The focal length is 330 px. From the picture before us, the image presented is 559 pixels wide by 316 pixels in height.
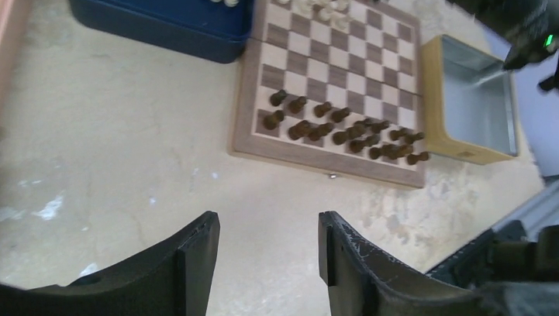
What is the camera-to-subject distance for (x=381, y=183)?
0.469 m

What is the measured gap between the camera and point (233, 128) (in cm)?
38.2

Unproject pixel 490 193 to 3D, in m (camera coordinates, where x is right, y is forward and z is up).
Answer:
(0.372, 0.571, -0.062)

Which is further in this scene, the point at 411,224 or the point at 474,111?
the point at 474,111

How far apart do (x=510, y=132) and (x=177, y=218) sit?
0.560 m

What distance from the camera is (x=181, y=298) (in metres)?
0.095

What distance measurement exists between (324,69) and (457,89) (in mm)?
300

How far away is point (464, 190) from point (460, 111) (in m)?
0.143

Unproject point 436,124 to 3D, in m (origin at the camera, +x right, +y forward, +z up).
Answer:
(0.231, 0.481, 0.049)

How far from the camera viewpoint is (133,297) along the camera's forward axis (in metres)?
0.066

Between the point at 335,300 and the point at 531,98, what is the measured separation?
770 millimetres

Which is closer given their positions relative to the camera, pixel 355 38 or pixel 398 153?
pixel 398 153

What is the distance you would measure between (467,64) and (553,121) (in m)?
0.235

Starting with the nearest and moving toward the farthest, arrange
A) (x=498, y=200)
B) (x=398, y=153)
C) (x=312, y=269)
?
(x=312, y=269) < (x=398, y=153) < (x=498, y=200)

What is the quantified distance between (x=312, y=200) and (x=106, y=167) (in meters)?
0.237

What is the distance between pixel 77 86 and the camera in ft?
1.122

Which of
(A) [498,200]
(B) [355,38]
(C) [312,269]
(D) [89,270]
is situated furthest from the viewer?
(A) [498,200]

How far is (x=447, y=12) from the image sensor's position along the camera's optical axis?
0.631m

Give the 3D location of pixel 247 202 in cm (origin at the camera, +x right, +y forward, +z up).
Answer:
(-3.7, 38.9, -5.2)

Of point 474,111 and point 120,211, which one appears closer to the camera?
point 120,211

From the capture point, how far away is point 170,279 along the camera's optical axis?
0.086m

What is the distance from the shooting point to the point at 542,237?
17.48 inches

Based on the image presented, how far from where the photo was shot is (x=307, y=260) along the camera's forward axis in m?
0.405
